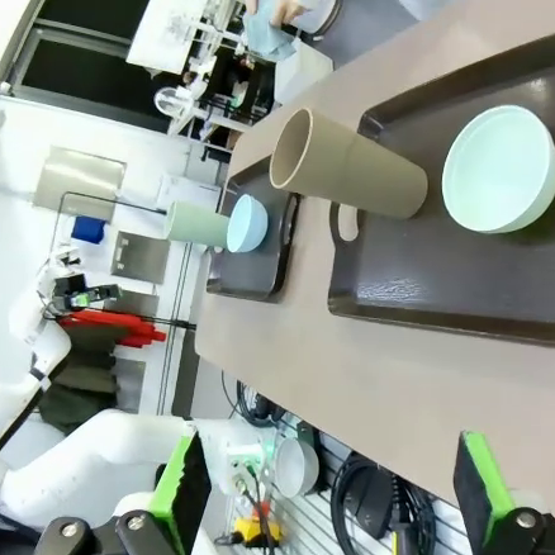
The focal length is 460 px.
- If you measured the brown cup with a tape, what would you get along its longest side (m)? A rough figure will do. Number only.
= 0.17
